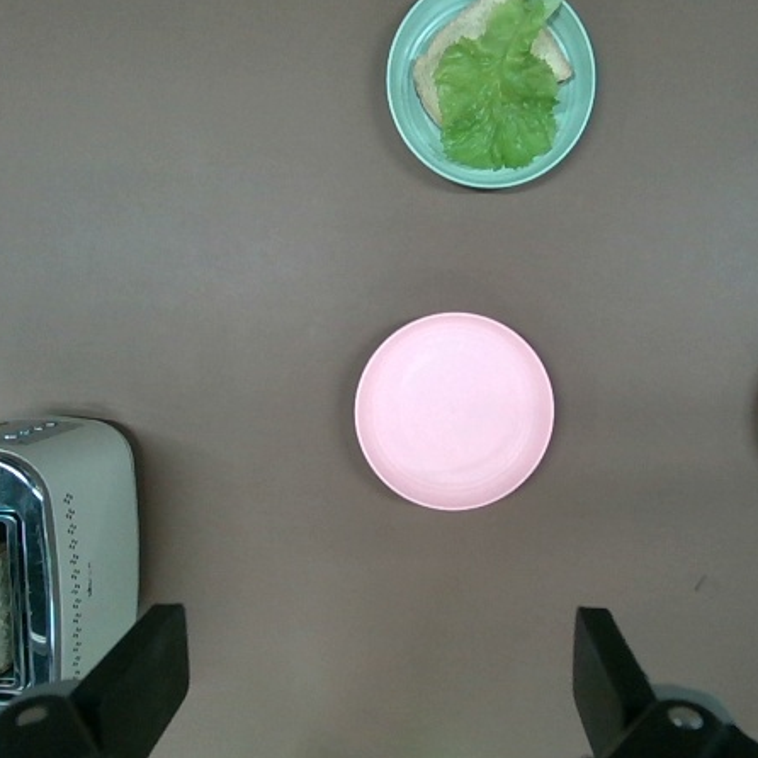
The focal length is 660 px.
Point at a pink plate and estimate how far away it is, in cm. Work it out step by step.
Pixel: (456, 391)
Opposite edges: (356, 411), (553, 411)
Size in pixels = 553 - 356 = 197 px
Real size ≈ 19.8 cm
Depth = focal length · real size / size in pixels = 660 · 19.8 / 197 = 66.3 cm
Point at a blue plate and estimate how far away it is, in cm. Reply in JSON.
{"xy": [400, 63], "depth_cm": 62.9}
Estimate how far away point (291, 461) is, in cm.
68.8
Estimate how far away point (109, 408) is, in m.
0.68
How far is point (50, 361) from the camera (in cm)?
67.4
